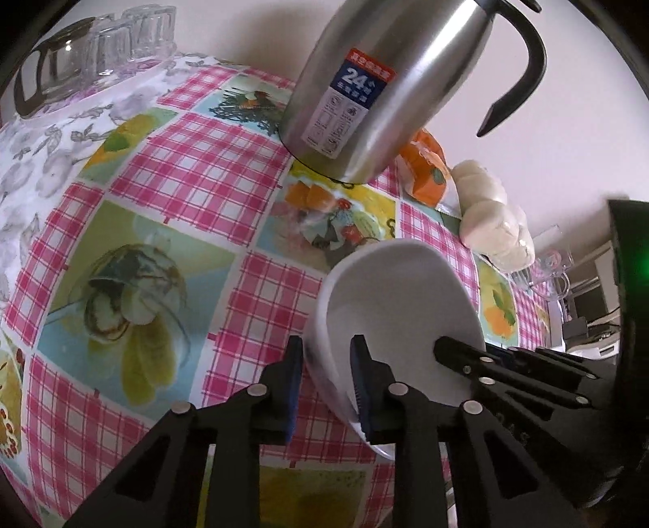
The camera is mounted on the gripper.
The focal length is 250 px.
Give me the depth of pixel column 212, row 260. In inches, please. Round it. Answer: 6 in
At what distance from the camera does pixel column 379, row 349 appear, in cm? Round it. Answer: 16 cm
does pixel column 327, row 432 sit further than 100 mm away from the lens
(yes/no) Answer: yes
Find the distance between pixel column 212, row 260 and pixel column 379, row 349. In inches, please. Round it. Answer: 5 in
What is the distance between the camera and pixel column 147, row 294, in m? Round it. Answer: 0.12 m
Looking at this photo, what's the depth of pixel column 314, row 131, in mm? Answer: 184 mm
